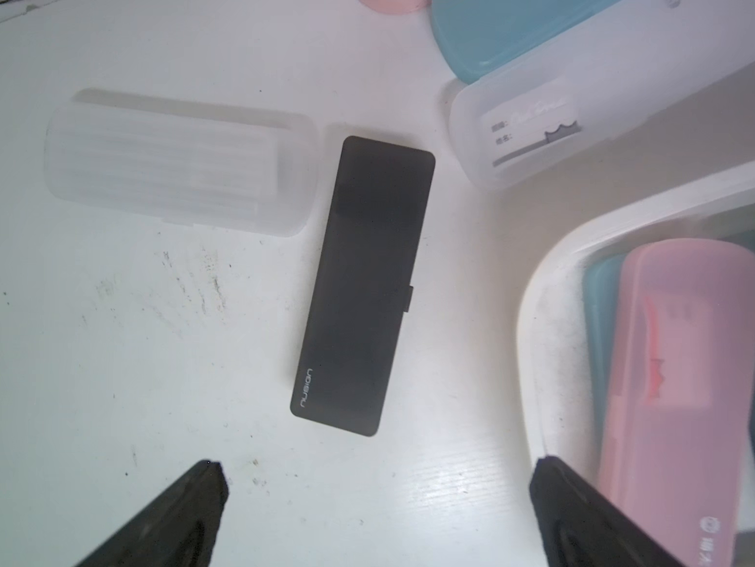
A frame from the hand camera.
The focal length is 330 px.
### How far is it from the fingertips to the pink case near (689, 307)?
22.4 centimeters

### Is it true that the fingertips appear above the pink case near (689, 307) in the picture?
no

